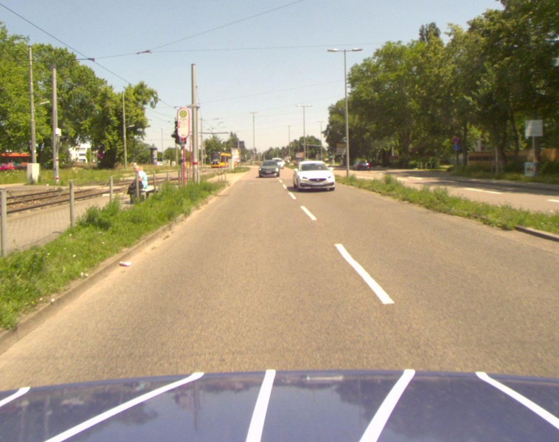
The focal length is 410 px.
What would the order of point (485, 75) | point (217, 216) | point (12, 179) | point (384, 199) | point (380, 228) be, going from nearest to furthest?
point (380, 228), point (217, 216), point (384, 199), point (12, 179), point (485, 75)

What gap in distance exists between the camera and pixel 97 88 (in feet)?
200

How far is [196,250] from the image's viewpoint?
25.8ft

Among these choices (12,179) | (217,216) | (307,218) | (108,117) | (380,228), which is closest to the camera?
(380,228)

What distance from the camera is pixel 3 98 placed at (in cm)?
4354

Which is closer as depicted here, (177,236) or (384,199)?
(177,236)

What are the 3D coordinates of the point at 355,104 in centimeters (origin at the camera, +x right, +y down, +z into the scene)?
(1136, -1742, 5976)

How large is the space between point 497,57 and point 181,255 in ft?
111

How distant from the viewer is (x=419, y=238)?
8.17 meters

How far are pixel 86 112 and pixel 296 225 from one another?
222 ft

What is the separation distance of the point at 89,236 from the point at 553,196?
16.4 meters

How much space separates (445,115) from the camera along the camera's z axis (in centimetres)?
4237

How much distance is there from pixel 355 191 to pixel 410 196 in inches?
169

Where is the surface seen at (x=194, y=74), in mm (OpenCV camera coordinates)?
(-5153, -8833, 23717)

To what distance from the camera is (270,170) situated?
3569cm

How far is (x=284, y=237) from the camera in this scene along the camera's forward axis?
890 cm

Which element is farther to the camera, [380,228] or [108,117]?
[108,117]

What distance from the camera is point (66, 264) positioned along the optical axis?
232 inches

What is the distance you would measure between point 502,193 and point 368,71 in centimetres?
5204

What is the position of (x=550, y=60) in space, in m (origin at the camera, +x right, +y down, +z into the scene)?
(17.87, -10.59, 26.25)

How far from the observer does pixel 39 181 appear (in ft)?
82.6

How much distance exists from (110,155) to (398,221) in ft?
179

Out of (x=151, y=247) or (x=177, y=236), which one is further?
(x=177, y=236)
